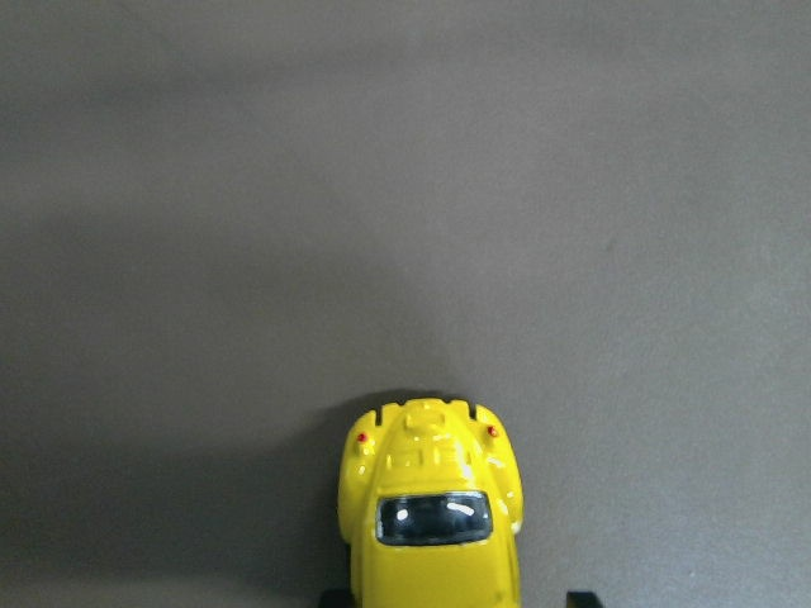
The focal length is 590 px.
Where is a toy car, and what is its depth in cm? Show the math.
Position in the image: (428, 487)
Opposite edges: (338, 502), (522, 502)
Apparent size = 522 - 338 = 184 px
Physical size ~ 4.6 cm
Depth = focal length * physical size / apparent size = 590 * 4.6 / 184 = 14.8 cm
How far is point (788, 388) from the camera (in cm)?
16.5
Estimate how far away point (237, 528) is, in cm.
16.8
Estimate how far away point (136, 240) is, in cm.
15.9
